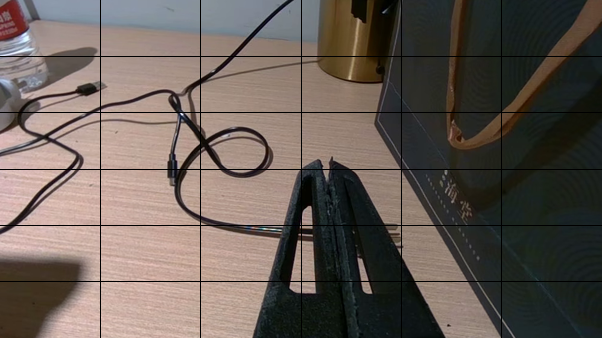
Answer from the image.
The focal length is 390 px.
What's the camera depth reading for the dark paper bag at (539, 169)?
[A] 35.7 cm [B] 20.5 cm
[B]
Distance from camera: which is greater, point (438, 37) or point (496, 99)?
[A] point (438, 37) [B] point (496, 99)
[A]
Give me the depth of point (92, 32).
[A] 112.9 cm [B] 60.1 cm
[B]
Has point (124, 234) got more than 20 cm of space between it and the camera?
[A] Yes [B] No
[A]
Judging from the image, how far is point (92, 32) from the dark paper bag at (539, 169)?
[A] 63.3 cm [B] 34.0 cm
[A]
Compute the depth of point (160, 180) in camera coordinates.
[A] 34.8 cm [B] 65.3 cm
[A]
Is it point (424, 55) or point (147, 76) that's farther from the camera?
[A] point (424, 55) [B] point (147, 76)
[B]
